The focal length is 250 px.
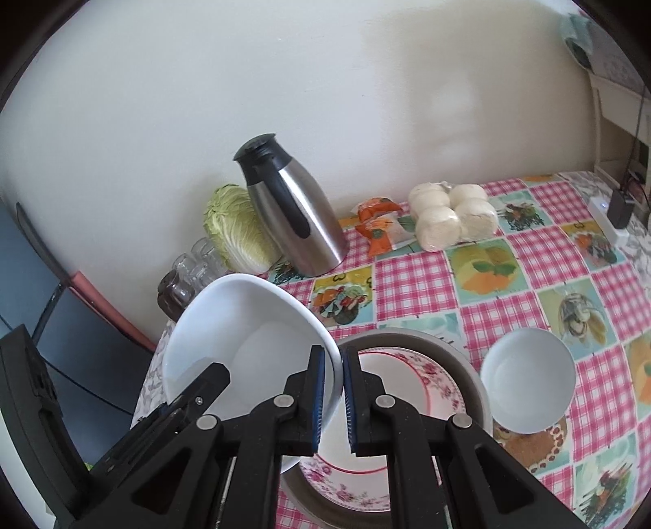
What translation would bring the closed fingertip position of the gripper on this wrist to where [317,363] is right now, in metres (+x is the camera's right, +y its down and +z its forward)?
(-0.007, -0.004, -0.027)

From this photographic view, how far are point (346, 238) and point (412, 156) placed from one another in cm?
24.2

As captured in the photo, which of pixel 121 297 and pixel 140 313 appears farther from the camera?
pixel 140 313

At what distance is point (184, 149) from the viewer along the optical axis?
483 millimetres

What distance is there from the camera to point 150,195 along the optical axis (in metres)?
0.580

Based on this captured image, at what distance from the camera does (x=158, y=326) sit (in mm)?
1180

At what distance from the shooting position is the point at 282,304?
13.3cm

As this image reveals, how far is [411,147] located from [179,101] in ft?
1.824

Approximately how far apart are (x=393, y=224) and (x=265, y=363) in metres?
0.350

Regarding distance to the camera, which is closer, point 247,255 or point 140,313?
point 247,255

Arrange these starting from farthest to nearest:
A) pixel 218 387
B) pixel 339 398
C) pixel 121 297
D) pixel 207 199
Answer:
pixel 121 297 → pixel 207 199 → pixel 218 387 → pixel 339 398

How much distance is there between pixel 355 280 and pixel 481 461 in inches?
15.49

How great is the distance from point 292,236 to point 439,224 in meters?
0.249

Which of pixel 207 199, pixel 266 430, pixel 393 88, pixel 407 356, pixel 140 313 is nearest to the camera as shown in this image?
pixel 266 430

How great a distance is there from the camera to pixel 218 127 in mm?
446

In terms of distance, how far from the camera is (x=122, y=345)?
3.488 feet

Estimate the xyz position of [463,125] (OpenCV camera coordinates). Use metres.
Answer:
(0.288, -0.348, 0.400)

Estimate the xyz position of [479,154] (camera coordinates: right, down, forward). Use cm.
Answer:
(34.3, -30.4, 43.9)

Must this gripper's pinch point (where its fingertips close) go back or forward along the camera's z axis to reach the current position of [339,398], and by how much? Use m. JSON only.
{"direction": "back", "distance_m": 0.019}

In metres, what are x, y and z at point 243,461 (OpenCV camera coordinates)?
(-0.022, 0.045, 0.050)

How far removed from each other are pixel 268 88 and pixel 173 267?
0.553 m

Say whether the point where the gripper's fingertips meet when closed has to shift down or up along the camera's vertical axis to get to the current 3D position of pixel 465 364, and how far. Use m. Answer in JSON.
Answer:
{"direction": "down", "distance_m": 0.041}

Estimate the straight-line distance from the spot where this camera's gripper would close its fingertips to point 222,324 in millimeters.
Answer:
78

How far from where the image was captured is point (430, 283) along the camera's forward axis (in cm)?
36.5

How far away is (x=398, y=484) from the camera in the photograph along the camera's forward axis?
45 mm

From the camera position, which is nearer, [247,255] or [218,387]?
[218,387]

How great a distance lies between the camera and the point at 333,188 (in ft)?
1.835
